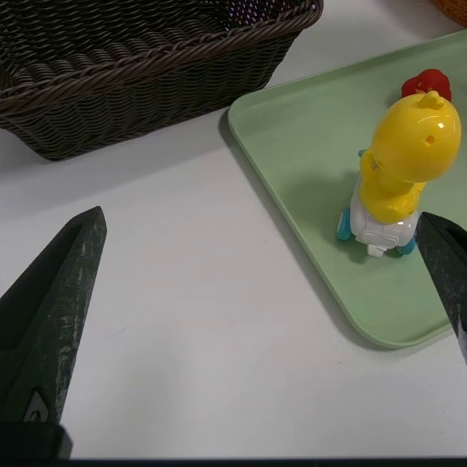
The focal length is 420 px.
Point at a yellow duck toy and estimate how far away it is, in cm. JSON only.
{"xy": [407, 157], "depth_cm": 24.6}
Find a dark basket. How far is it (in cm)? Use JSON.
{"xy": [85, 72], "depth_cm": 28.4}
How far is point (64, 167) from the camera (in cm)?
37.0
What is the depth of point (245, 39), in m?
0.317
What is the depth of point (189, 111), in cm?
38.8
